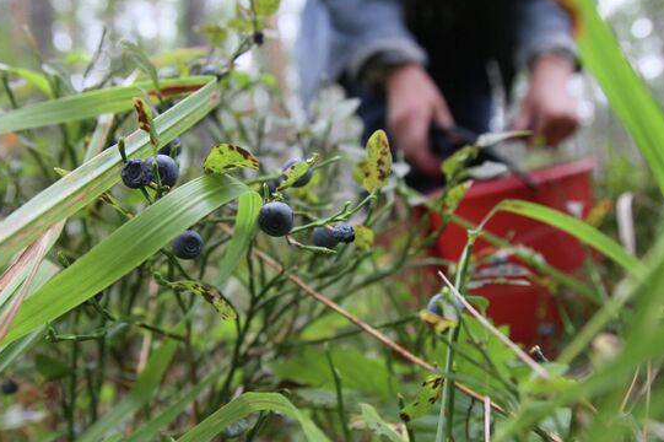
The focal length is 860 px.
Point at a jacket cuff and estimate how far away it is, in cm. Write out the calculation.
Pixel: (383, 58)
Edges: (344, 69), (420, 47)
Size in pixels = √((420 − 344)² + (69 − 47)²) = 79 px
True size ≈ 10.3 cm
Distance from the camera = focal length × true size ÷ size in pixels = 860 × 10.3 ÷ 79 = 112.1 cm
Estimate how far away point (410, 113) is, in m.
1.03
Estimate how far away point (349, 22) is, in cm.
119.4
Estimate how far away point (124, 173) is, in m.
0.44
